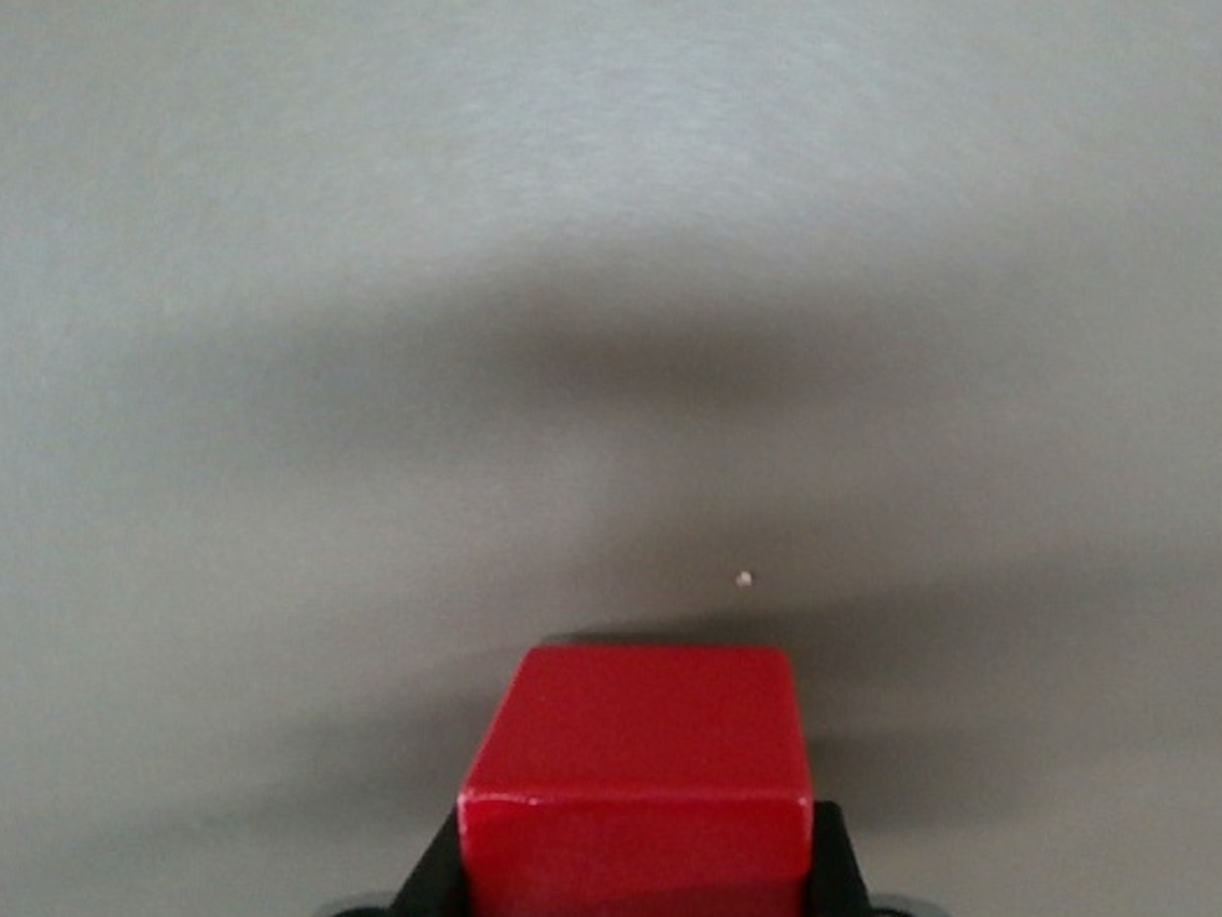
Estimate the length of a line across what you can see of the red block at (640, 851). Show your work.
Actual size ≈ 4.8 cm
Opposite edges: (465, 851), (810, 851)
Size in the image = 810 - 465 = 345 px
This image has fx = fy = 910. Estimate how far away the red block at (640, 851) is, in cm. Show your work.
Depth = focal length · actual size / size in the image = 910 · 4.8 / 345 = 12.7 cm
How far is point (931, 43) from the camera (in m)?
0.143
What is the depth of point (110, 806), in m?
0.179
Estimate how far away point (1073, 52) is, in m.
0.144
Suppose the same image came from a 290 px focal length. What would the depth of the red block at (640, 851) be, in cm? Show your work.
Depth = focal length · actual size / size in the image = 290 · 4.8 / 345 = 4.0 cm
